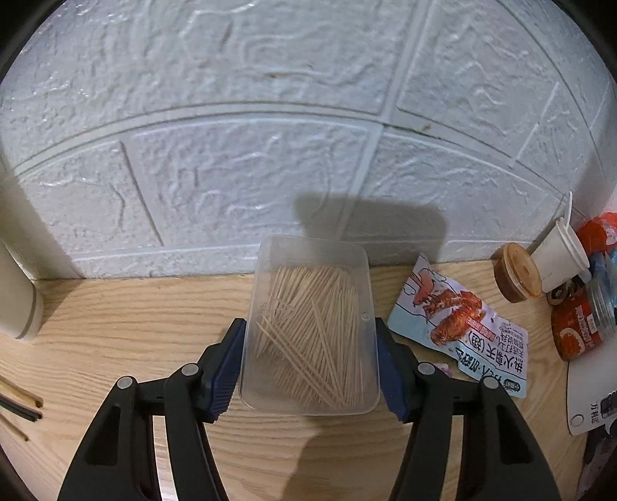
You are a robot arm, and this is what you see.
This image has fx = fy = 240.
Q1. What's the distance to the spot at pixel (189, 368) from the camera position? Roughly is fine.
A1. Around 7 cm.

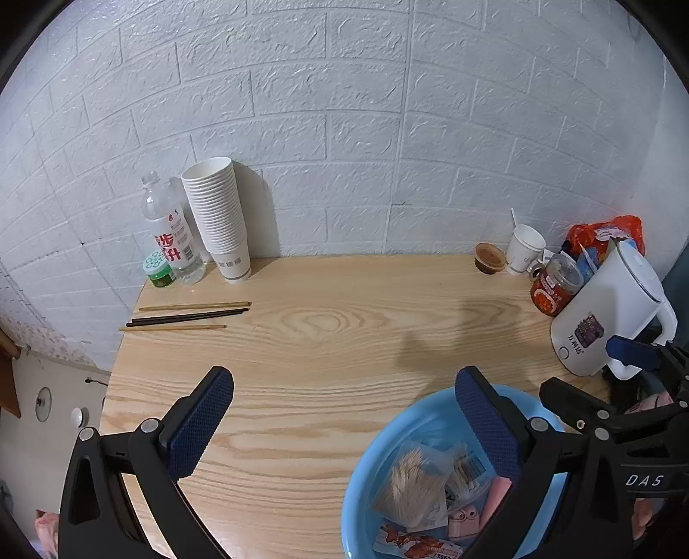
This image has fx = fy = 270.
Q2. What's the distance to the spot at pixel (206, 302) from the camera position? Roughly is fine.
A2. Around 39 cm.

